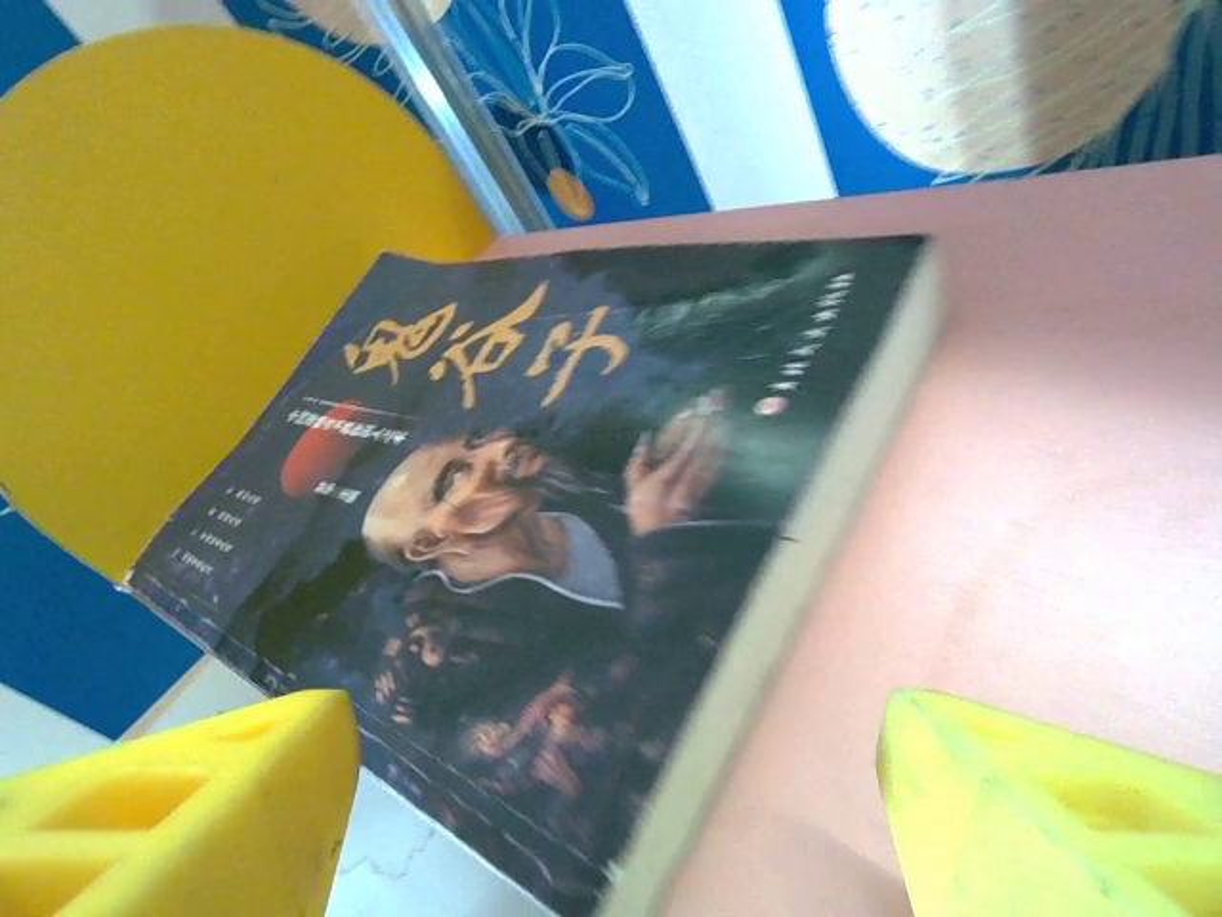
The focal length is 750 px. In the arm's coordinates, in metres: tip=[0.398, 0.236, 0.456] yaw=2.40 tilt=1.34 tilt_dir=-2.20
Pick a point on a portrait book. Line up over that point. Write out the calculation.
Portrait book: pixel (537, 511)
Going straight down, the gripper lands at: (694, 812)
Offset right in the picture ~ -0.029 m
Offset up in the picture ~ 0.069 m
Picture right, in the arm's axes = (cos(yaw), sin(yaw)) = (cos(2.40), sin(2.40)) = (-0.737, 0.675)
Picture up, in the arm's axes = (-sin(yaw), cos(yaw)) = (-0.675, -0.737)
Move = offset right * picture right + offset up * picture up = -0.029 * (-0.737, 0.675) + 0.069 * (-0.675, -0.737) = (-0.025, -0.070) m
Target = tip + move = (0.398, 0.236) + (-0.025, -0.070) = (0.373, 0.166) m
Length of the move = sqrt((-0.025)**2 + (-0.070)**2) = 0.074 m
Lined up before moving (within 0.02 m)? 0.074 >= 0.02, so no
